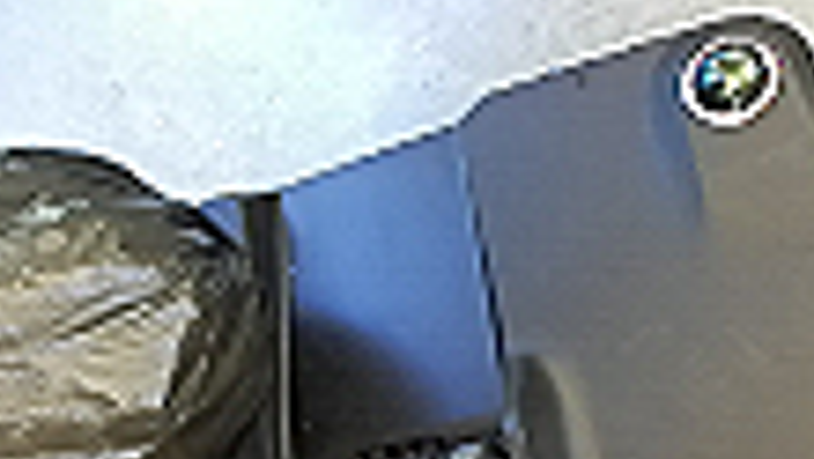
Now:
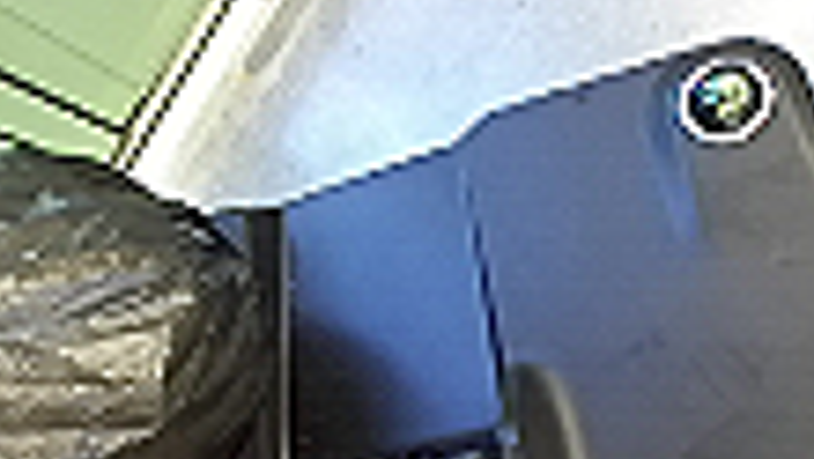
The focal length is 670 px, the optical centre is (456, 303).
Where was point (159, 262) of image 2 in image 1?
[158, 273]
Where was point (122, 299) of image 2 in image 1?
[121, 314]
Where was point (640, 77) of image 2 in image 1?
[643, 55]
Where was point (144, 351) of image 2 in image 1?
[145, 366]
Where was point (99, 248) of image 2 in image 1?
[99, 260]
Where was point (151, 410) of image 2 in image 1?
[153, 426]
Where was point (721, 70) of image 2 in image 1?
[727, 48]
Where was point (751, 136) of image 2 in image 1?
[758, 115]
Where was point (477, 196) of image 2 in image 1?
[476, 182]
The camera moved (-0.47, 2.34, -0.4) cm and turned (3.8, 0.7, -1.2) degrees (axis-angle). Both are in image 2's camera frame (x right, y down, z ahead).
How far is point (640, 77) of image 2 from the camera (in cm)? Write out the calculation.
Same point in image 1: (643, 55)
Lens distortion: small
Without the rotation = (643, 55) rotated by (-3.8, -0.7, 1.2) degrees = (635, 109)
Parallax in y = 109 - 77 = 32 px
Pixels from centre = 109 - 303 = -194 px
Depth = (focal length * move down - pixels from centre * move ahead) / parallax = (670 * 2.34 - (-194) * (-0.4)) / 32 = (1567.8 - 77.6) / 32 = 1490.2 / 32 = 46.6 cm
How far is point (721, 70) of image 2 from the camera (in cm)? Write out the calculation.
Same point in image 1: (727, 48)
Lens distortion: small
Without the rotation = (727, 48) rotated by (-3.8, -0.7, 1.2) degrees = (716, 104)
Parallax in y = 104 - 70 = 34 px
Pixels from centre = 104 - 303 = -199 px
Depth = (focal length * move down - pixels from centre * move ahead) / parallax = (670 * 2.34 - (-199) * (-0.4)) / 34 = (1567.8 - 79.6) / 34 = 1488.2 / 34 = 43.8 cm
